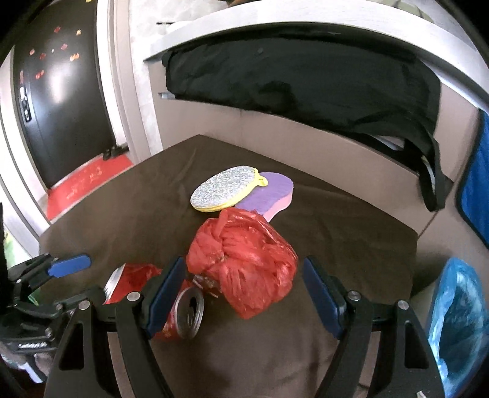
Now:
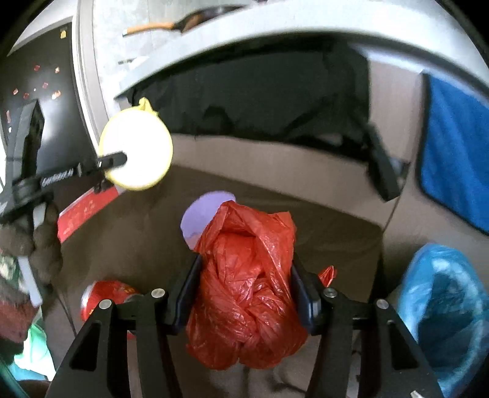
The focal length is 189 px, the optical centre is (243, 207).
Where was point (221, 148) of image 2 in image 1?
[270, 128]
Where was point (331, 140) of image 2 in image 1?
[390, 143]
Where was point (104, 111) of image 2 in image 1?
[131, 73]
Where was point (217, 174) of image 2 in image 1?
[259, 153]
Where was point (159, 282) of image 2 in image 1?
hidden
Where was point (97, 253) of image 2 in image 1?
[116, 225]
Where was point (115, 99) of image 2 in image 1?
[144, 61]
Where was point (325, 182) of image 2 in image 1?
[377, 183]
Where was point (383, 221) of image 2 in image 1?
[420, 229]
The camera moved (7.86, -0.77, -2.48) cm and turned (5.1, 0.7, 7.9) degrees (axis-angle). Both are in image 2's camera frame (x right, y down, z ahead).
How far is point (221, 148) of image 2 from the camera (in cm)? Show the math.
Match in image 1: (270, 128)
Lens distortion: too large to triangulate
Depth by eye ≈ 39.1 cm
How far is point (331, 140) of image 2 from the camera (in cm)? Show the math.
Match in image 1: (390, 143)
Lens distortion: too large to triangulate
Depth by eye ≈ 24.4 cm
